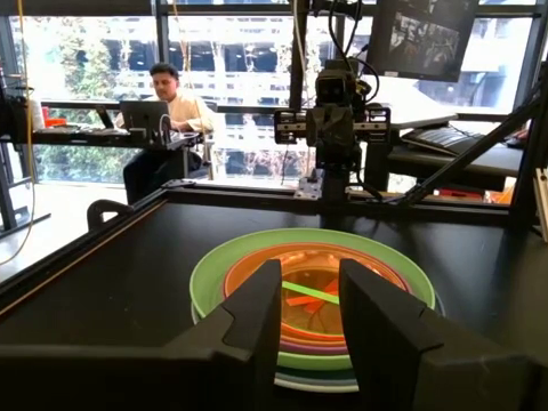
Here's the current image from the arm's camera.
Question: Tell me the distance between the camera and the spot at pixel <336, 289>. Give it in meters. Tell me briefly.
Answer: The depth is 0.40 metres.

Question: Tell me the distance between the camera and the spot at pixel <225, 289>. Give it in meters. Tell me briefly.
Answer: The depth is 0.37 metres.

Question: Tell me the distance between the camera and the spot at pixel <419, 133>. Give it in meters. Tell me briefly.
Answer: The depth is 1.12 metres.

